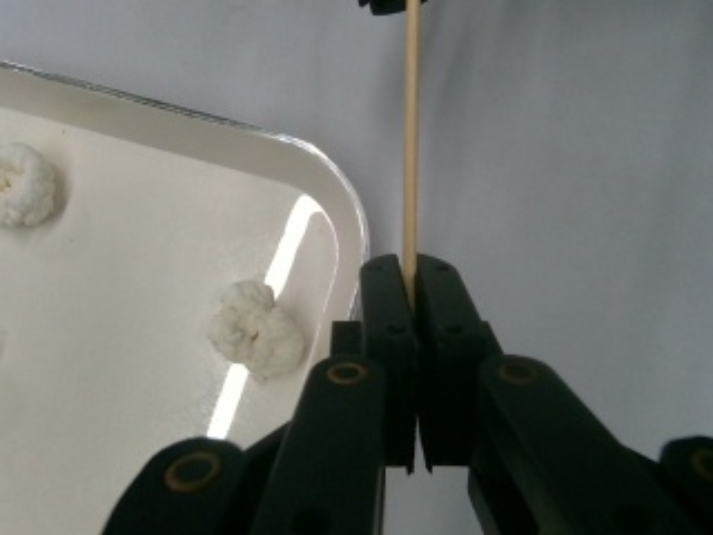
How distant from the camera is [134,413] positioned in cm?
13.5

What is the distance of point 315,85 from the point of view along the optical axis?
146 millimetres

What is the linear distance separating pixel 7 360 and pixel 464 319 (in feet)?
0.436

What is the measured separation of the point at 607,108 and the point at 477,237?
0.177ft

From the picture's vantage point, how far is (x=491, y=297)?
0.136 m

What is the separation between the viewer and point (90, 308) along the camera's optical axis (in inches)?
5.45

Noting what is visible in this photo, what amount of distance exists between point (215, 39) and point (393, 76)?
5.7 cm

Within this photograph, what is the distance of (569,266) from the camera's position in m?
0.136

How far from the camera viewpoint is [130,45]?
150mm

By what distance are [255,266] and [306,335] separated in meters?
0.025

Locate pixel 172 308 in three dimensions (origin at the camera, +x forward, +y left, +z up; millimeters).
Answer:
(138, 52, -12)

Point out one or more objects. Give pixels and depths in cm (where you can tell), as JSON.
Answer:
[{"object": "thin wooden skewer", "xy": [411, 134]}, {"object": "white tray", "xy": [348, 210], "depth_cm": 12.7}]

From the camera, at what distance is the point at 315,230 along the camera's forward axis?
138 millimetres

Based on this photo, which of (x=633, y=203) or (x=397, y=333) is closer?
(x=397, y=333)

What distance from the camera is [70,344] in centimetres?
13.8

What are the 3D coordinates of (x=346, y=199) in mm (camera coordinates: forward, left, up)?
(124, 3, 17)
